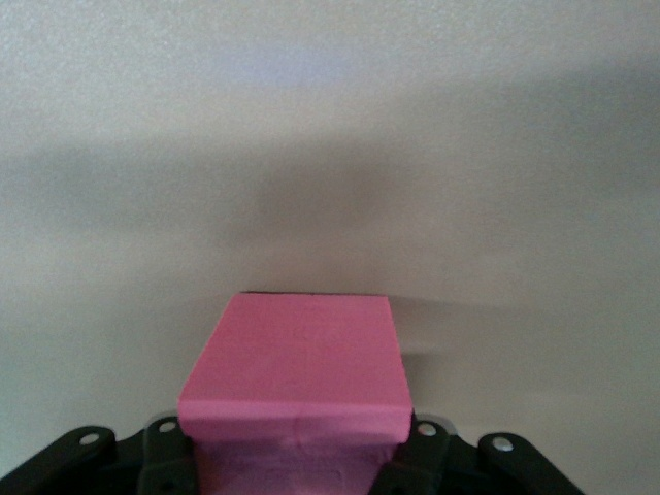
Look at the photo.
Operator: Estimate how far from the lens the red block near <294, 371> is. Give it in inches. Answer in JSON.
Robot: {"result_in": 4.5}
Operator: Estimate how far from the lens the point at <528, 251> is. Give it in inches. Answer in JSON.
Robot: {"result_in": 5.5}
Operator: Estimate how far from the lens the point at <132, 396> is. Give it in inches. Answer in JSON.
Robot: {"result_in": 7.1}
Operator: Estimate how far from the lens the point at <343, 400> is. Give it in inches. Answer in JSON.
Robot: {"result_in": 4.1}
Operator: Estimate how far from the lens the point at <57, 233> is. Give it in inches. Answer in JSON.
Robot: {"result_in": 5.8}
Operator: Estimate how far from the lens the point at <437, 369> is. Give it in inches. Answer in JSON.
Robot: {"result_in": 6.4}
